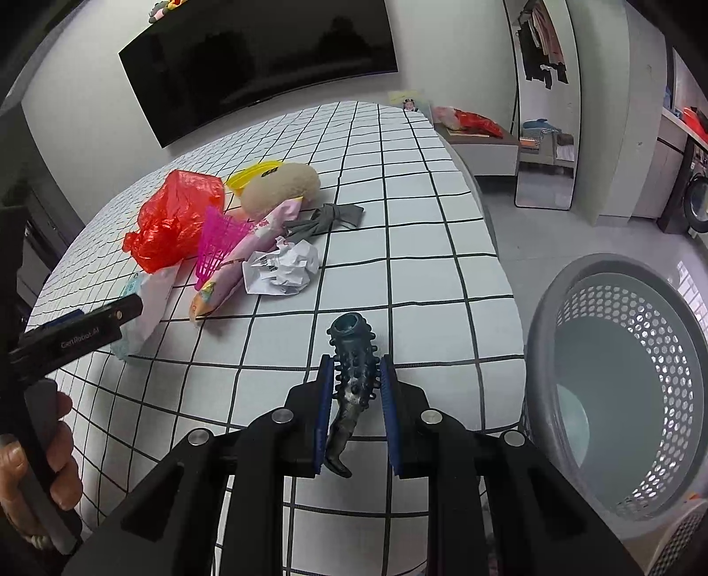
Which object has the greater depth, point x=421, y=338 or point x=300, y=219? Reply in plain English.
Between point x=300, y=219 and point x=421, y=338, the one that lies farther from the camera is point x=300, y=219.
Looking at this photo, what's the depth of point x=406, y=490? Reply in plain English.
Seen from the camera, point x=406, y=490 lies at a depth of 10.1 cm.
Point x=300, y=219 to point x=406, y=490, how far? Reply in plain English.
distance from point x=300, y=219 to point x=406, y=490 is roughly 21.7 cm
